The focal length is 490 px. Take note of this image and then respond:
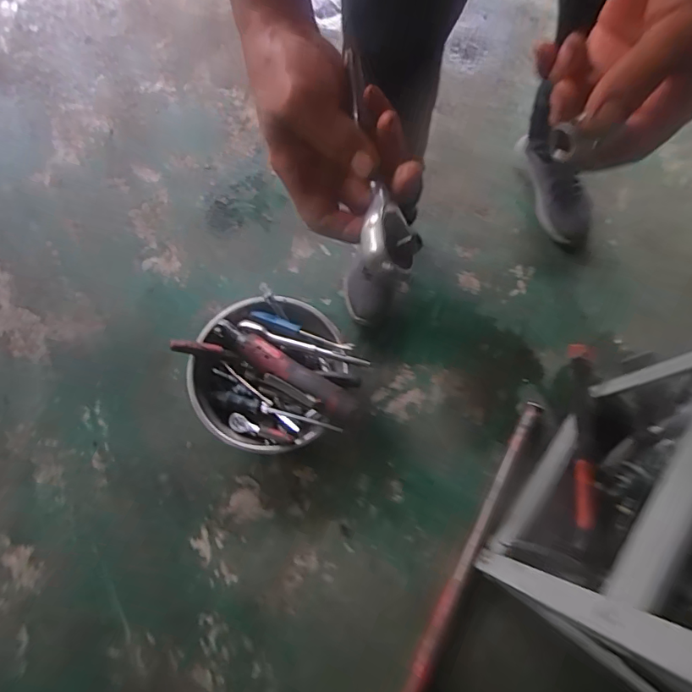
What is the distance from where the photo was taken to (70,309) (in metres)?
0.966

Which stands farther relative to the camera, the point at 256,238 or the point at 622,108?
the point at 256,238

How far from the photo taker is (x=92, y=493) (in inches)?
32.77

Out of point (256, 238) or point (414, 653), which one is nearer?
point (414, 653)

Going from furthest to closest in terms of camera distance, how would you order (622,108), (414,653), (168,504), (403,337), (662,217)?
(662,217) → (403,337) → (168,504) → (414,653) → (622,108)

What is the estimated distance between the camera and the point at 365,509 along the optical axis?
854 millimetres

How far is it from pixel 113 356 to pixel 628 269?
1.040 m

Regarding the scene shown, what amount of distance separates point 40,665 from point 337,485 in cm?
51.5

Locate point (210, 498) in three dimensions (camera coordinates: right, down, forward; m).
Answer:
(-0.235, 0.264, 0.853)

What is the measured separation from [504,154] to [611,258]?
0.322 m

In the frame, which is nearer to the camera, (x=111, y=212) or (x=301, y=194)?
(x=301, y=194)

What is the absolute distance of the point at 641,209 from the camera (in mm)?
1067

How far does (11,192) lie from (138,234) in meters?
0.278

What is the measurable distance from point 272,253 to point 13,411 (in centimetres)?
54.7

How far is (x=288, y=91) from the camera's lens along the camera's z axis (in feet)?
0.913

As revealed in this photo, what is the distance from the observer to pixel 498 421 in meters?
0.897

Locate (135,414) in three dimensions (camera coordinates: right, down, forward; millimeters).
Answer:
(-378, 122, 885)

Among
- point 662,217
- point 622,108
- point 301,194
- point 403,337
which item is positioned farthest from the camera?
point 662,217

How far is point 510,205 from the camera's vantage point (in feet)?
3.500

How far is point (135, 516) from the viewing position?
2.718 ft

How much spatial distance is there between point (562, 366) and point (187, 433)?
2.305 feet

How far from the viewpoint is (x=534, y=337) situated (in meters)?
0.952

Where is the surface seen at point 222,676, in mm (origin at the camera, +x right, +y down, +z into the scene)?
(-189, 507, 757)
